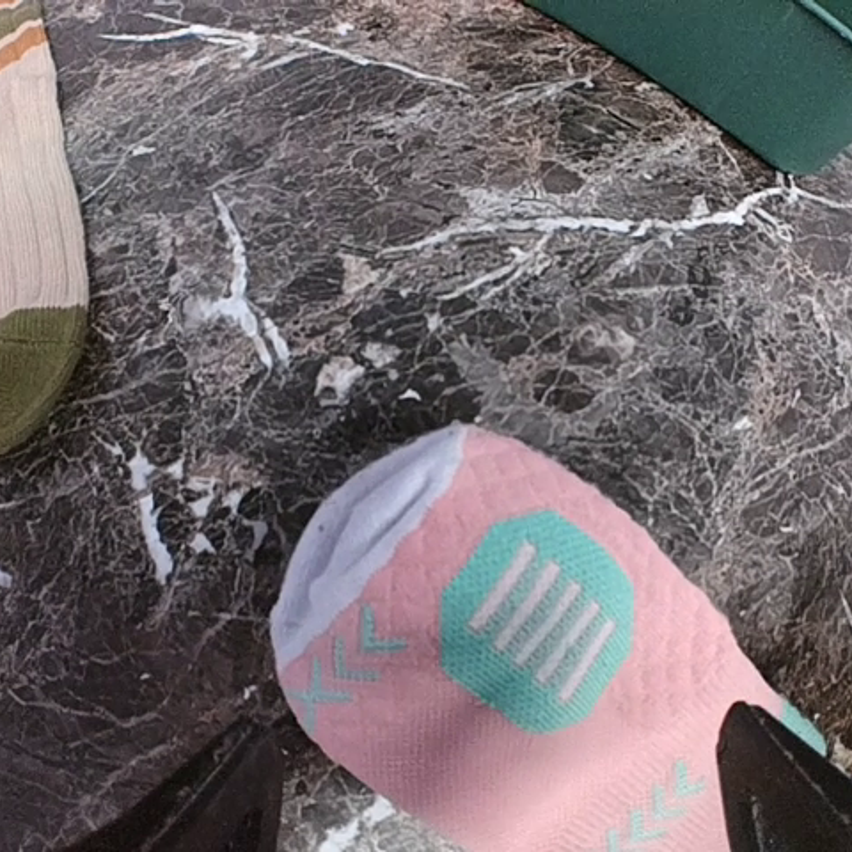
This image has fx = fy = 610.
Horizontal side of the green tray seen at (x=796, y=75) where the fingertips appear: left
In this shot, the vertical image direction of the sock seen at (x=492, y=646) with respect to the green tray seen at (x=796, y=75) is down.
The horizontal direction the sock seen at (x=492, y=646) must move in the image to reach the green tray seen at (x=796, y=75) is right.
